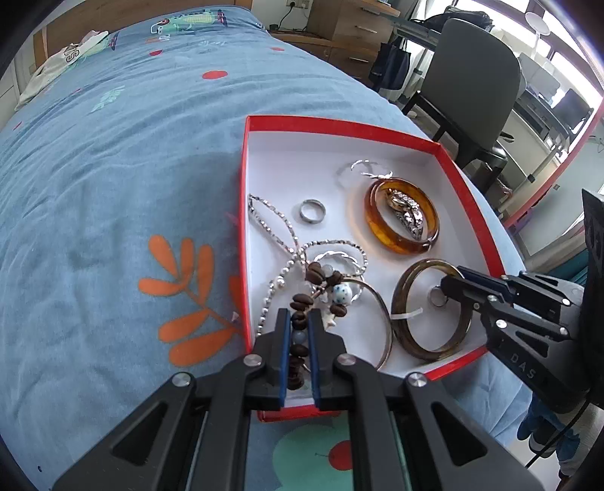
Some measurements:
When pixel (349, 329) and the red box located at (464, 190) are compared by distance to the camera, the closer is pixel (349, 329).
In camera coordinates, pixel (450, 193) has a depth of 19.7 cm.
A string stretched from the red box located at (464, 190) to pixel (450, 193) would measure 1.9 cm.
